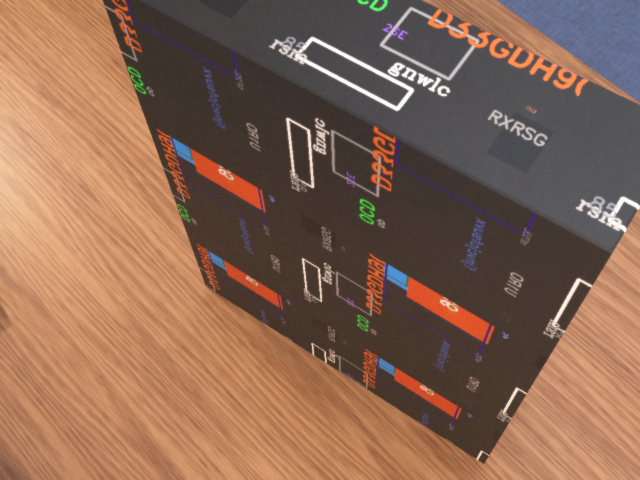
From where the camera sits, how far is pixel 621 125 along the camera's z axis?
272 mm

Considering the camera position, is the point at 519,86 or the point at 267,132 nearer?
the point at 519,86

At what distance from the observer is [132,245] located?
565 mm

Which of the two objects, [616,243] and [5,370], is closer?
[616,243]

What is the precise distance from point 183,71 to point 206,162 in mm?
65

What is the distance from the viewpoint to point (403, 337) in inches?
16.12

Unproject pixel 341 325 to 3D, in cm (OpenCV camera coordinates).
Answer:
(1.1, 4.4, 45.0)

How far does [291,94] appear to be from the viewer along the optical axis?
0.955ft

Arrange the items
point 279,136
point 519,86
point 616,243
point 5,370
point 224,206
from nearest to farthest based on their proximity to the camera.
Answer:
point 616,243 < point 519,86 < point 279,136 < point 224,206 < point 5,370

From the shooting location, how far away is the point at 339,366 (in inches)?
20.14

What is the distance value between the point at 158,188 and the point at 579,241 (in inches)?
14.87

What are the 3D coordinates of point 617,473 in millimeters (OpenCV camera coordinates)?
(168, 132, 489)

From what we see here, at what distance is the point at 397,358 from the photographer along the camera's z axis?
1.438 feet

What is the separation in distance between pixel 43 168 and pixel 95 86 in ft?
0.244

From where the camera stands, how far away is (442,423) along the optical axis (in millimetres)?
479

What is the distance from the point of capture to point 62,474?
19.61 inches

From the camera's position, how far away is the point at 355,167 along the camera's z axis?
305 mm

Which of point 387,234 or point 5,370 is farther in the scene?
point 5,370

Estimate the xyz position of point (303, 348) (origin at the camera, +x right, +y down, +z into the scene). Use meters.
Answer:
(-0.010, 0.066, 0.527)

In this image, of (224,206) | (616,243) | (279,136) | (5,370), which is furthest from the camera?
(5,370)

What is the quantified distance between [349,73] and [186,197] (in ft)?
0.572

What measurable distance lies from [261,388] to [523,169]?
29.2cm

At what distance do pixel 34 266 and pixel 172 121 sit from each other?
0.235 metres
